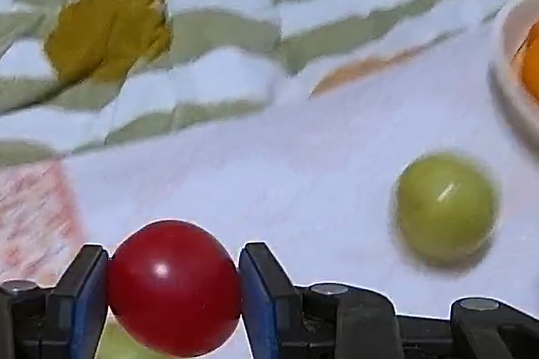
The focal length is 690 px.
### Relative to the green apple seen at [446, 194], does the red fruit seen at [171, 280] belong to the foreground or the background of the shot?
the foreground

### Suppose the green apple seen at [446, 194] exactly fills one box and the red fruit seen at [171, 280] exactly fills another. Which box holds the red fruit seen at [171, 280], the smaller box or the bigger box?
the smaller box

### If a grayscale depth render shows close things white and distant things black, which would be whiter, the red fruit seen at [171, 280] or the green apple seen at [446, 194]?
the red fruit

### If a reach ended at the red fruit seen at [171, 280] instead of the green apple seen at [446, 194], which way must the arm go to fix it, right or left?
right

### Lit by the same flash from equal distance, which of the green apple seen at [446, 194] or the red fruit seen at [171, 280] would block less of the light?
the red fruit

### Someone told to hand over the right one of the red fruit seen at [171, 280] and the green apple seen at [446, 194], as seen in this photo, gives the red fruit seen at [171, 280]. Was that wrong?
yes

